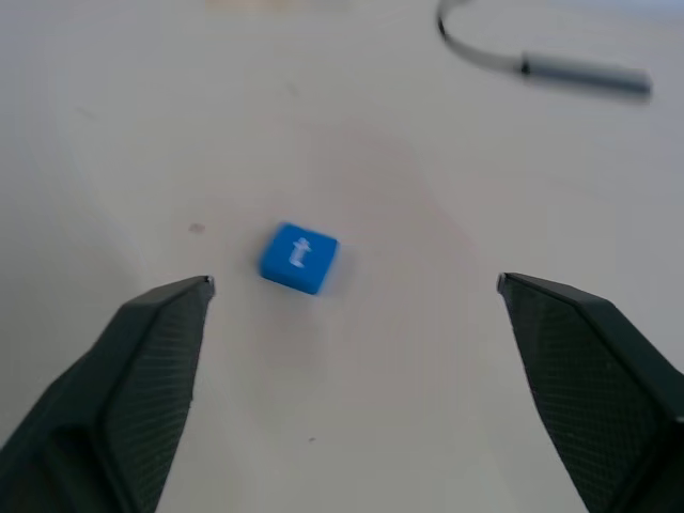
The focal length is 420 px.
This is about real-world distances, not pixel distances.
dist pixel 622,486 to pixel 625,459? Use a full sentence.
Pixel 625,459 lies at a distance from pixel 622,486 of about 0.005 m.
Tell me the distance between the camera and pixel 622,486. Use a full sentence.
The distance between the lens and pixel 622,486 is 0.062 m.
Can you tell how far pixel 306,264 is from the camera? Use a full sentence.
In this image, the depth of pixel 306,264 is roughly 0.214 m.
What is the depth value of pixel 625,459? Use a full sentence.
The camera sees pixel 625,459 at a depth of 0.061 m.
